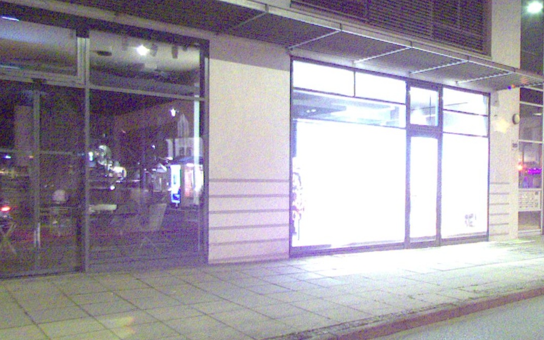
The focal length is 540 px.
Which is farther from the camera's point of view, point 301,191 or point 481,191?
point 481,191

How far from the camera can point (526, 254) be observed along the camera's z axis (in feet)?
33.9

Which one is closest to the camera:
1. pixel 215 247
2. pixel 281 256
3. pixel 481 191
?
pixel 215 247

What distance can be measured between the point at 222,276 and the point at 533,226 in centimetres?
1228

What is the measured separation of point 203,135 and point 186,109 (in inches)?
124

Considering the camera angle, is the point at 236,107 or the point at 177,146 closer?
the point at 236,107

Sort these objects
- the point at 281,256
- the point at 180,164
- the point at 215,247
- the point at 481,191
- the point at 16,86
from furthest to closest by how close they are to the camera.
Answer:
1. the point at 481,191
2. the point at 180,164
3. the point at 281,256
4. the point at 215,247
5. the point at 16,86

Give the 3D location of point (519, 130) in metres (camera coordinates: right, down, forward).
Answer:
(7.82, -1.22, 16.62)

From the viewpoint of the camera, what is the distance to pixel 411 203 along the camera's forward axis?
1183 centimetres

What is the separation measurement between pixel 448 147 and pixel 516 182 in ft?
6.86

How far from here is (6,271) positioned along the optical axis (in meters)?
7.37

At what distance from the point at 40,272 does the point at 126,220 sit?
193 centimetres

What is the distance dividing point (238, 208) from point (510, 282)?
4.39 m

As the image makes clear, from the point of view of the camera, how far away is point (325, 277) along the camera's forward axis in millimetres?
7862

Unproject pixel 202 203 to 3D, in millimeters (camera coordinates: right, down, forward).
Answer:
(-1096, 514, 8807)

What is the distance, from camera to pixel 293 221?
972 cm

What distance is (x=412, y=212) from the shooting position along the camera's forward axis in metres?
12.6

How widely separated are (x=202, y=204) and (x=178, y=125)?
360 centimetres

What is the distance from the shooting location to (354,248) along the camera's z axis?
10.5 metres

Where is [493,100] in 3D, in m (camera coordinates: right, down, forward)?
(5.49, -1.65, 13.12)

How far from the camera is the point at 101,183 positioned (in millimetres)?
14953

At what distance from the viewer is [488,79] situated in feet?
40.2

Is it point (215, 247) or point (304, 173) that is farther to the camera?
point (304, 173)
